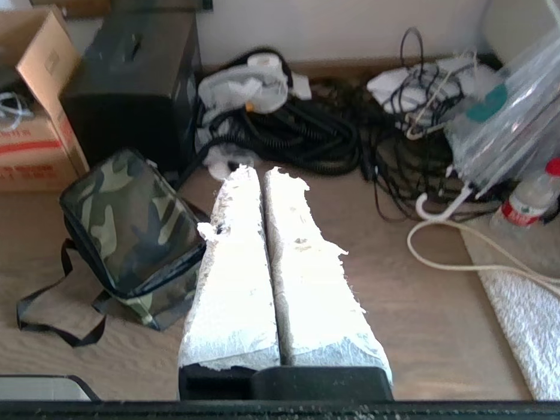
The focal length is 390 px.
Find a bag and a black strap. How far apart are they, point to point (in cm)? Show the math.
Bag: at (138, 244), depth ≈ 69.1 cm
Black strap: at (26, 326), depth ≈ 77.5 cm
Difference in the image plane ≈ 29.9 cm
Depth difference = 77.5 - 69.1 = 8.4 cm
Distance = √(difference in the image plane² + depth difference²) = √(29.9² + 8.4²) = 31.1 cm
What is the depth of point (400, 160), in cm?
97.7
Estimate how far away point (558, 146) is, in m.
0.693
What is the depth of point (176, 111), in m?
0.859
